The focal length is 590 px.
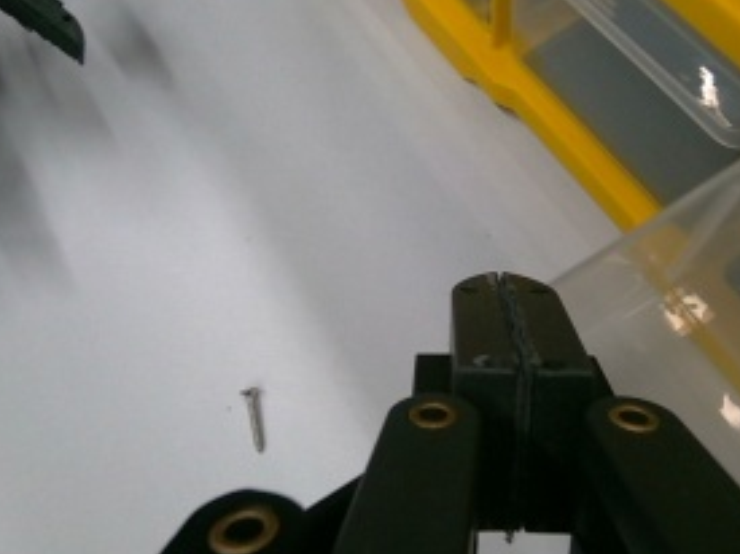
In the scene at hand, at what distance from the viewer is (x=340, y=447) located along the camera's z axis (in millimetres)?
225

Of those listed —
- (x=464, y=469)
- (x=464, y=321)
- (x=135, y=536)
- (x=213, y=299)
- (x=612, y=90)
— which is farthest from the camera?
(x=213, y=299)

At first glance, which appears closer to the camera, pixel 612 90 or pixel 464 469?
pixel 464 469

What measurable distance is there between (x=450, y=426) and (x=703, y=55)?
12.7 centimetres

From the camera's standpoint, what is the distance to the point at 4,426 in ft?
0.835

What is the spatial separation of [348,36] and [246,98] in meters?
0.060

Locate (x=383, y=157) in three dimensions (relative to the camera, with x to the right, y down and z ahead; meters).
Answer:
(0.007, -0.055, 0.268)

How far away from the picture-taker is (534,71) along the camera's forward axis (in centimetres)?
23.8

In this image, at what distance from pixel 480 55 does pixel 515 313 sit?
190 millimetres

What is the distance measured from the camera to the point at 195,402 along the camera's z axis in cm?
24.3

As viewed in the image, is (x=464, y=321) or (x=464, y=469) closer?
(x=464, y=469)

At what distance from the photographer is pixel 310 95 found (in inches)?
11.33

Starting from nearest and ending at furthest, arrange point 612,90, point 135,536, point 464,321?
point 464,321
point 612,90
point 135,536

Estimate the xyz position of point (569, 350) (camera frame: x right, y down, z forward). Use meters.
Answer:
(0.027, 0.010, 0.077)

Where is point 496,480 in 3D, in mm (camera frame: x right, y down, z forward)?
(17, 27, 76)

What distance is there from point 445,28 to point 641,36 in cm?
12.2

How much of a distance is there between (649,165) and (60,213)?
0.258 m

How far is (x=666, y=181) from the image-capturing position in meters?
0.196

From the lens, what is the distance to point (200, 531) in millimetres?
58

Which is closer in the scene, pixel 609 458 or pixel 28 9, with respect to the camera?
pixel 609 458

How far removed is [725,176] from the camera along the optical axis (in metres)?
0.125

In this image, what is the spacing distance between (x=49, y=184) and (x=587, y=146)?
0.248 metres

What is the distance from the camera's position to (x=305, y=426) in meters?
0.230
